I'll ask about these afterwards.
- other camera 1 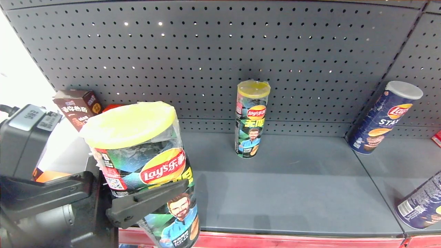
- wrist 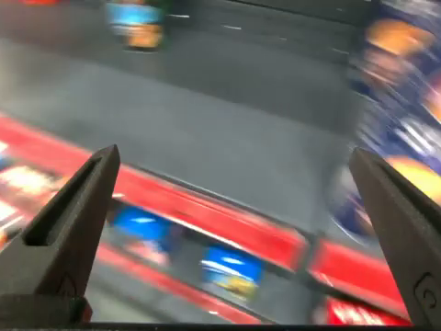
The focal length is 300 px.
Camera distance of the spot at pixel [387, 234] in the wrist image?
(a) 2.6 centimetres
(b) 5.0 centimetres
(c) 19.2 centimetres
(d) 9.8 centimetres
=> (d) 9.8 centimetres
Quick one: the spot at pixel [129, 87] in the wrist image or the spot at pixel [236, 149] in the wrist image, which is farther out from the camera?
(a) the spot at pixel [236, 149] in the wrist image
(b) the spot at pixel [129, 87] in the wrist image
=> (b) the spot at pixel [129, 87] in the wrist image
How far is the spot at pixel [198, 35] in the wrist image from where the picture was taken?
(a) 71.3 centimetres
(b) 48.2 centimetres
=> (b) 48.2 centimetres
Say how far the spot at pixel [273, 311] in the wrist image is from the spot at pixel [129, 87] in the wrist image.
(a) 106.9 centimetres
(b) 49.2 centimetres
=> (b) 49.2 centimetres
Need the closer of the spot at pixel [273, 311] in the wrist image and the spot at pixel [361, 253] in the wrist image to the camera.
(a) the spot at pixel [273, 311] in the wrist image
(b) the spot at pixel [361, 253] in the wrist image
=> (b) the spot at pixel [361, 253] in the wrist image
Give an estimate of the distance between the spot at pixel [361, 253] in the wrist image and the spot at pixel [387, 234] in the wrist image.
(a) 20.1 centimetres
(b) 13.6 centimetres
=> (a) 20.1 centimetres
